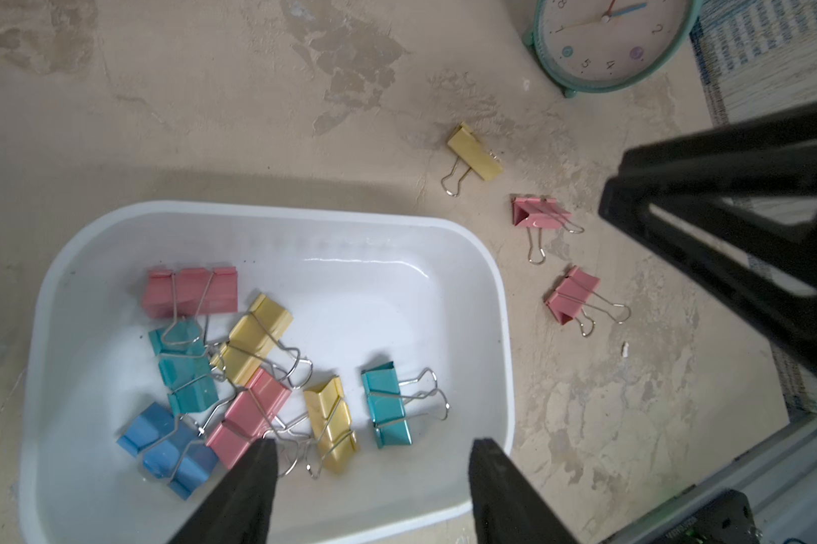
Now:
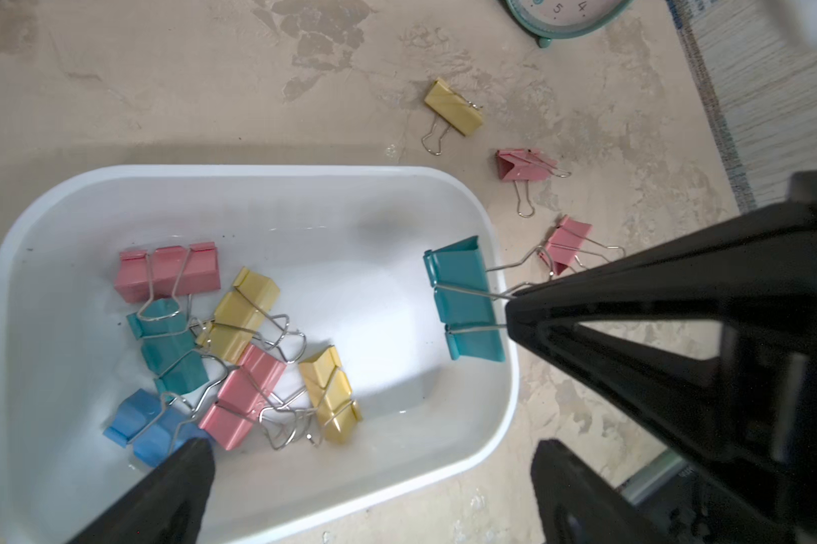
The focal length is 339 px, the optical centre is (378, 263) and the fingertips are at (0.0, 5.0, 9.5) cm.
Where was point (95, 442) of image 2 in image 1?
[109, 449]
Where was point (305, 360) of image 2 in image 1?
[311, 388]
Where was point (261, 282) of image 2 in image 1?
[277, 312]
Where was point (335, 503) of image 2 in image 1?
[328, 536]
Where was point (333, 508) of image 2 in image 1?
[326, 541]
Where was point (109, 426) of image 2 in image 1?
[123, 435]
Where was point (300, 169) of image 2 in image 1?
[325, 213]
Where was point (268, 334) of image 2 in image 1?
[277, 359]
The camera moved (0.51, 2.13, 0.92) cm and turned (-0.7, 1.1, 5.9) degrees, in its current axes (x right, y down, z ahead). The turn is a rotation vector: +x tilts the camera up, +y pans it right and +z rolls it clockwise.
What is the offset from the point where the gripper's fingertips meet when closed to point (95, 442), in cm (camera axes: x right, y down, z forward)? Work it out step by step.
Match in image 1: (109, 449)
Lens distortion: small
Corrected for the turn = (109, 449) rotated by (0.7, -1.1, -5.9) degrees = (121, 474)
Parallax in y = 474 - 442 = 32 px
Pixels from centre = 474 - 263 = 211 px
Depth = (focal length · move down - pixels from centre · move ahead) / parallax = (339 · 2.13 - 211 · 0.92) / 32 = (722.07 - 194.12) / 32 = 527.95 / 32 = 16.5 cm
Right of the camera ≈ -13.8 cm
Down from the camera ≈ 8.2 cm
Offset = (right, down, depth) - fingertips = (-13.8, 8.2, 16.5) - (0.0, 5.0, 9.5) = (-13.8, 3.2, 7.0) cm
Would closing now pinch that exact spot? no
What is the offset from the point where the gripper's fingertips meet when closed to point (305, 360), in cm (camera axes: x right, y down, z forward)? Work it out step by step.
Match in image 1: (311, 388)
Lens distortion: small
Corrected for the turn = (311, 388) rotated by (0.7, -1.1, -5.9) degrees = (318, 390)
Parallax in y = 390 - 360 = 30 px
Pixels from centre = 390 - 263 = 127 px
Depth = (focal length · move down - pixels from centre · move ahead) / parallax = (339 · 2.13 - 127 · 0.92) / 30 = (722.07 - 116.84) / 30 = 605.23 / 30 = 20.2 cm
Right of the camera ≈ -4.3 cm
Down from the camera ≈ 5.4 cm
Offset = (right, down, depth) - fingertips = (-4.3, 5.4, 20.2) - (0.0, 5.0, 9.5) = (-4.3, 0.4, 10.7) cm
Would closing now pinch that exact spot? no
